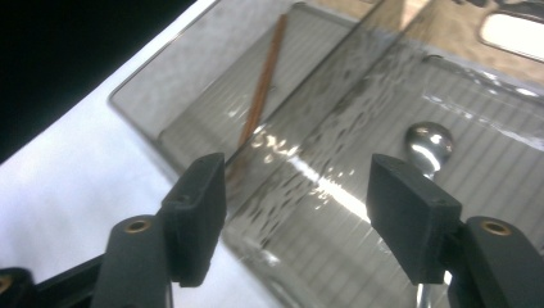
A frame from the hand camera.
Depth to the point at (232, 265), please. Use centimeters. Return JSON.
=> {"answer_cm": 24}
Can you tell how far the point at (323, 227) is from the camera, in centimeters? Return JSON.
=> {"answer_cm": 23}
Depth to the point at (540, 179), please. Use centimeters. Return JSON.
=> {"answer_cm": 21}
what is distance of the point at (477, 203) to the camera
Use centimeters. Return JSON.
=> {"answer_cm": 21}
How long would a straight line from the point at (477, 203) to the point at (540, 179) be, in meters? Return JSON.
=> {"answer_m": 0.05}
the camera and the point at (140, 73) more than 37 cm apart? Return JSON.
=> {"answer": false}
